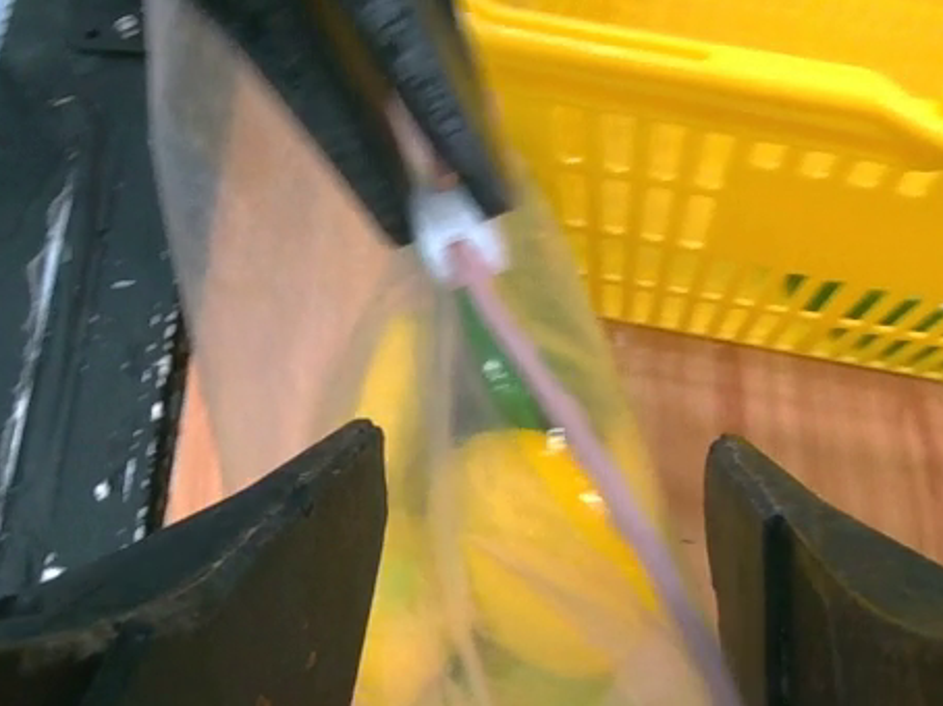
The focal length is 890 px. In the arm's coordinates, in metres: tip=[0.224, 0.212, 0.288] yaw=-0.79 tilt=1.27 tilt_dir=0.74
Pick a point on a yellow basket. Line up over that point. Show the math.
Yellow basket: pixel (842, 198)
Going straight down, the gripper lands at: (500, 610)
Error right in the picture ≈ 0.100 m
Error up in the picture ≈ 0.109 m
Picture right, in the arm's axes = (cos(yaw), sin(yaw)) = (cos(-0.79), sin(-0.79)) = (0.704, -0.710)
Picture up, in the arm's axes = (-sin(yaw), cos(yaw)) = (0.710, 0.704)
Move = error right × picture right + error up × picture up = 0.100 × (0.704, -0.710) + 0.109 × (0.710, 0.704) = (0.148, 0.006) m
Target = tip + move = (0.224, 0.212) + (0.148, 0.006) = (0.372, 0.218) m
Distance to move = √(0.148² + 0.006²) = 0.148 m
Lined up already (within 0.02 m)? 0.148 ≥ 0.02, so no
